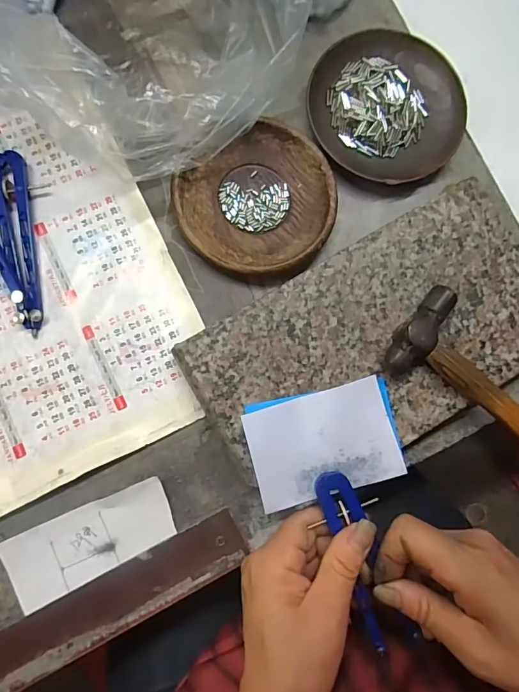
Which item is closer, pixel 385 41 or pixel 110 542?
pixel 110 542

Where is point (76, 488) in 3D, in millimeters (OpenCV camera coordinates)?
(-122, 94, 282)

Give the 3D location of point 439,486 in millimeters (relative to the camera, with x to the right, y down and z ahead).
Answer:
(418, 326, 986)

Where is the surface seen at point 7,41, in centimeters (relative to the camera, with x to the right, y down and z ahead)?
(-14.3, -17.2, 24.1)

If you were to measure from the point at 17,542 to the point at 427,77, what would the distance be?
44.2 centimetres

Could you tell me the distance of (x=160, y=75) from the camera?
319mm

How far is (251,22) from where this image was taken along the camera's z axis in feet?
1.00

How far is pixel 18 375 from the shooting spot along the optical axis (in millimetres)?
287

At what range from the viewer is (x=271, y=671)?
0.724ft

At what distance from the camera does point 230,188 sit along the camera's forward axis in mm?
307

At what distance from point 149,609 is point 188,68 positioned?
38.1 centimetres

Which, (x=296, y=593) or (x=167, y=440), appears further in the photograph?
(x=167, y=440)

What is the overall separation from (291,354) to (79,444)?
0.15m

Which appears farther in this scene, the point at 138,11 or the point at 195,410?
the point at 138,11

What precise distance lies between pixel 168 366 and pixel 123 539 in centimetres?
11.7

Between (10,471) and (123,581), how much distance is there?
10.2 centimetres

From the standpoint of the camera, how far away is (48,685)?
37.21 inches

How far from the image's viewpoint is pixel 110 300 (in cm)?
29.8

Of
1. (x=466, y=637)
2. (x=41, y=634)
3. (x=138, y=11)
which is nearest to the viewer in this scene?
(x=466, y=637)

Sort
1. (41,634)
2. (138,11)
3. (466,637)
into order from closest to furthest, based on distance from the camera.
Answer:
(466,637)
(41,634)
(138,11)

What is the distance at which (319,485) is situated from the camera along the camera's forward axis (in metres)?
0.27

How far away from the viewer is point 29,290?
0.944ft

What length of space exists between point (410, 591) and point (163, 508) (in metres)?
0.16
